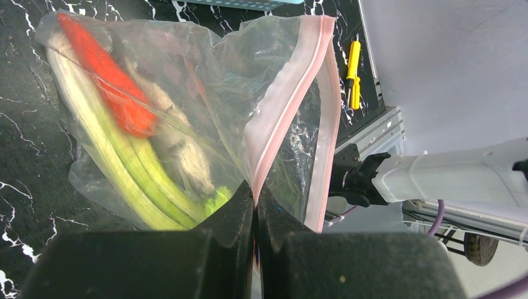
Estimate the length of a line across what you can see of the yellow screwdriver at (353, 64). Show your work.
True span ~ 14.5 cm
Opposite edges: (353, 40), (353, 109)
Span in the image = 109 - 40 = 69 px
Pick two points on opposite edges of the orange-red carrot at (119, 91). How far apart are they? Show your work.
True span ~ 16.2 cm
Opposite edges: (73, 19), (148, 136)
Span in the image = sqrt((148 - 73)**2 + (136 - 19)**2) = 139 px
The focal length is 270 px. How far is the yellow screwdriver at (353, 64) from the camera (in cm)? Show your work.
Distance = focal length * true span / span in the image = 270 * 14.5 / 69 = 56.7 cm
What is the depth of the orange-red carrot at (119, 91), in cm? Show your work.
Distance = focal length * true span / span in the image = 270 * 16.2 / 139 = 31.5 cm
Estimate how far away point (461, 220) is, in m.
0.67
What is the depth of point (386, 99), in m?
0.70
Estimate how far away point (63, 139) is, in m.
0.32
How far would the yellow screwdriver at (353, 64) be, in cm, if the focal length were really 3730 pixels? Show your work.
Distance = focal length * true span / span in the image = 3730 * 14.5 / 69 = 783.8 cm
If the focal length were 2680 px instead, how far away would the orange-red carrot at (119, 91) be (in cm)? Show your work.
Distance = focal length * true span / span in the image = 2680 * 16.2 / 139 = 312.3 cm
